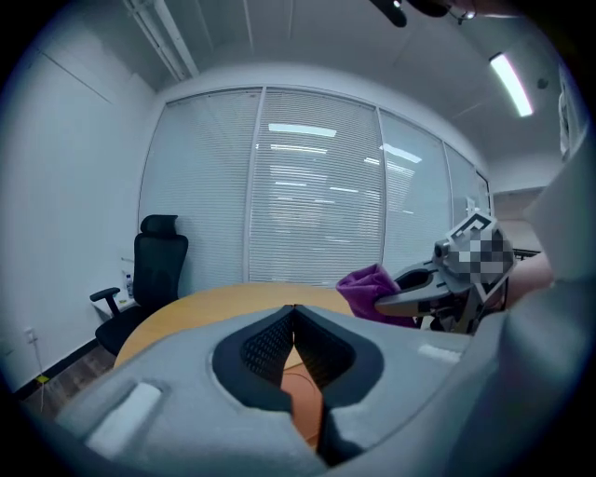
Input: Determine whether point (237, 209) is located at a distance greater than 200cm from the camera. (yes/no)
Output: No.
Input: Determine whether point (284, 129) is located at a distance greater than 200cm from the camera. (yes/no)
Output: No.
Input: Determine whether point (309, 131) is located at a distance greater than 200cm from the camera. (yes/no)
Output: No.
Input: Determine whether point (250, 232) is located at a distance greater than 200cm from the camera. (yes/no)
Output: No.
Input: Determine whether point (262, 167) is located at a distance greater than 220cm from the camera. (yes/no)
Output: No.
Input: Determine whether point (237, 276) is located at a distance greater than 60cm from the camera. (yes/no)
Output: Yes.
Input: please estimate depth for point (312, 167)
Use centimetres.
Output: 103.7cm.
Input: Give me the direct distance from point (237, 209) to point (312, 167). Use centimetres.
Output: 66.7cm.
